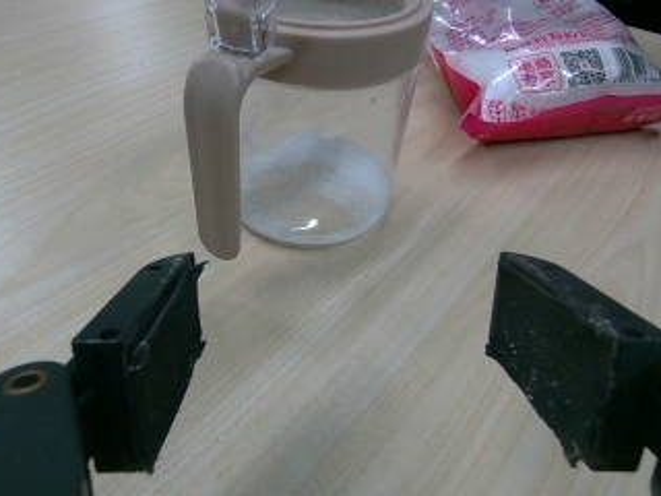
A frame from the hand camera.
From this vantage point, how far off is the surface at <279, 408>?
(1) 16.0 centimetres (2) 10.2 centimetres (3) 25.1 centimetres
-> 1
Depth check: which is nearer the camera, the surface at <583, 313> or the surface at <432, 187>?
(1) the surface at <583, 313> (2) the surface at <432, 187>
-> 1
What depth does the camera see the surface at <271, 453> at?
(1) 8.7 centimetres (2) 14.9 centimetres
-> 2
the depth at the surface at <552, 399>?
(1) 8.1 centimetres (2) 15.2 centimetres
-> 1
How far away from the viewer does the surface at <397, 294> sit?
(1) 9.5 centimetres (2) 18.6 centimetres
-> 2
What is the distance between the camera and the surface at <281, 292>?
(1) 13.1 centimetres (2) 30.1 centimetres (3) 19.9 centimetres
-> 3
